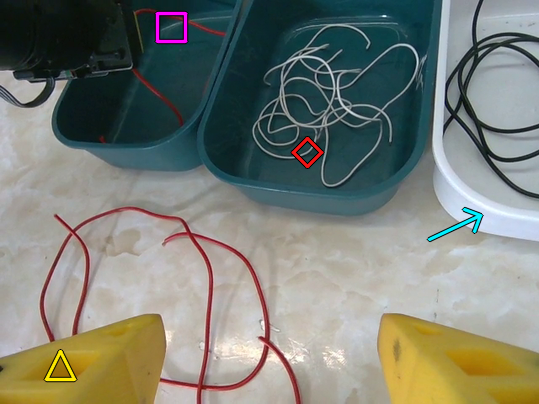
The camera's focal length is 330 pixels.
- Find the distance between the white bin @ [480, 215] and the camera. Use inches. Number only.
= 8.1
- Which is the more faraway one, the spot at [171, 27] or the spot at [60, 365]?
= spot at [171, 27]
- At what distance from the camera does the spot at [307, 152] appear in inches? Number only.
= 11.6
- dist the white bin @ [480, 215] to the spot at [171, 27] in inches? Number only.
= 16.1
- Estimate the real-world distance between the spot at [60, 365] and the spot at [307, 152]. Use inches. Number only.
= 9.9
